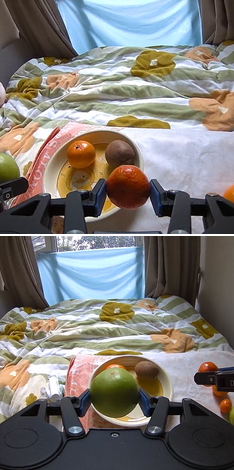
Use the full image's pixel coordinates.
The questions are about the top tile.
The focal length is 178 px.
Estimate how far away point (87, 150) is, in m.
0.330
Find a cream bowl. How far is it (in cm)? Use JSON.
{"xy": [138, 159], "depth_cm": 30.5}
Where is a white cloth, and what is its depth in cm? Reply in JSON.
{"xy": [207, 161], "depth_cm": 30.5}
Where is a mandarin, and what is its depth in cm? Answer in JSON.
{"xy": [128, 186], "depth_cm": 12.4}
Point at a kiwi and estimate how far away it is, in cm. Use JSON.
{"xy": [120, 153], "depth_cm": 30.4}
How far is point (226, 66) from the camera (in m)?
0.793
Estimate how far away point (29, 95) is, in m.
0.953
